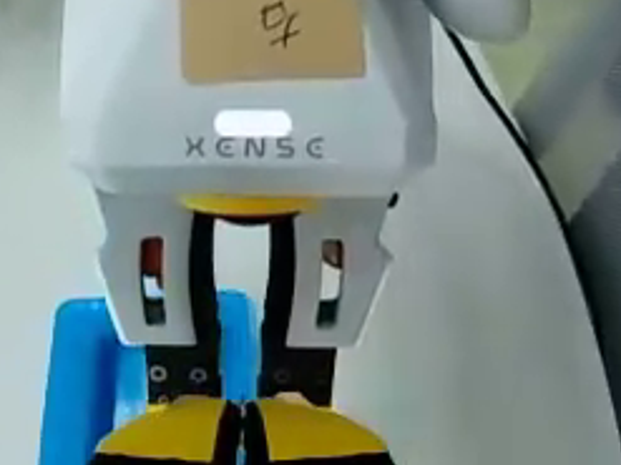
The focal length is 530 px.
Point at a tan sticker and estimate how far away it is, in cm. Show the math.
Position in the image: (252, 26)
Edge pixels: (183, 30), (361, 23)
Size in the image = sqrt((361 - 183)^2 + (30 - 23)^2) = 178 px
True size: about 2.4 cm
Distance = focal length * true size / size in the image = 530 * 2.4 / 178 = 7.1 cm
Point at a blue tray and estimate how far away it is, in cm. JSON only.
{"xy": [94, 373], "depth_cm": 32.2}
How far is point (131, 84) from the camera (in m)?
0.072
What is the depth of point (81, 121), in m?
0.075
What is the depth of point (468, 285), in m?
0.328
